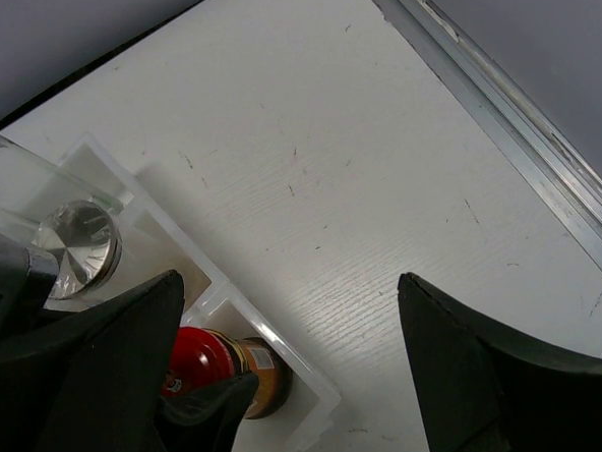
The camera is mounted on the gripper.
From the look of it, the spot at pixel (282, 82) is 46.2 cm from the camera.
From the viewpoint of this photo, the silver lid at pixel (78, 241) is 26.4 cm away.
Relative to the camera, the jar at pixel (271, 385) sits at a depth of 28.7 cm.
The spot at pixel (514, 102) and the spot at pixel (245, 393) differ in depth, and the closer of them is the spot at pixel (245, 393).
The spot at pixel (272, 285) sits 38.1 cm from the camera.
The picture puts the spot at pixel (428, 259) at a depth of 34.8 cm.
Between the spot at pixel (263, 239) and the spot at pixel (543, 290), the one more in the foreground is the spot at pixel (543, 290).
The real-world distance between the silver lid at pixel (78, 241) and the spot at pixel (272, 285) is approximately 17.4 cm.
